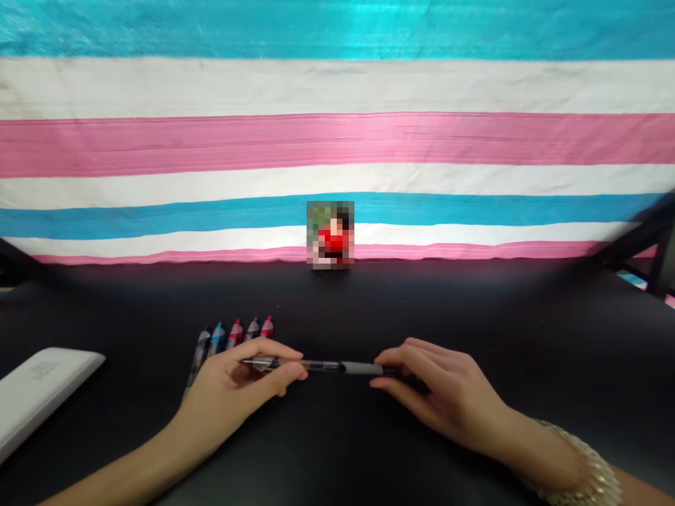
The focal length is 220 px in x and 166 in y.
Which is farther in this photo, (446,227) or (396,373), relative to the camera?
(446,227)

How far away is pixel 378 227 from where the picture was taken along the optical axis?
1.297 feet

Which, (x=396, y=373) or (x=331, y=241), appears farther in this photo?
(x=331, y=241)

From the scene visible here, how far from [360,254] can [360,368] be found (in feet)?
0.889

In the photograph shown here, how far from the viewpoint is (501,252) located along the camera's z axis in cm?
45.7

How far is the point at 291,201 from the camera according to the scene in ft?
1.130

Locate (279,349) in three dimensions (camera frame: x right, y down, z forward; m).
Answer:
(-0.056, 0.122, 0.212)

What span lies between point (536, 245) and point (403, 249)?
27.5 centimetres

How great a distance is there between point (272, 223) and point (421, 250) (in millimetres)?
294

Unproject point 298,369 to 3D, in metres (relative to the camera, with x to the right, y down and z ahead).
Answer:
(-0.035, 0.136, 0.196)

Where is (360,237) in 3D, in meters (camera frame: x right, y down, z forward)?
(0.043, -0.041, 0.410)

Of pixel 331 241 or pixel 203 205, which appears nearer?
pixel 203 205

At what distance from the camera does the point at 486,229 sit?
1.325ft

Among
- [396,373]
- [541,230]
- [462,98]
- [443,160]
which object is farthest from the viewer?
[541,230]

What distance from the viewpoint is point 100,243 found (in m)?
0.348

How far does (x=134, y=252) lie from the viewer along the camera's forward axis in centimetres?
37.4

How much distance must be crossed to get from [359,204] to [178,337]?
0.468 m

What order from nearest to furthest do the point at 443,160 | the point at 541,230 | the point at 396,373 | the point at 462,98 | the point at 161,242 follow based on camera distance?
the point at 396,373
the point at 462,98
the point at 443,160
the point at 161,242
the point at 541,230

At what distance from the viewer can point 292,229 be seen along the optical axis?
382 mm

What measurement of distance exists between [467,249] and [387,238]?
168 millimetres

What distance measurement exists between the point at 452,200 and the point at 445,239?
0.353ft

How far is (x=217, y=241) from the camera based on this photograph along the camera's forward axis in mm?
376

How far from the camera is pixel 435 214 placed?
372 millimetres
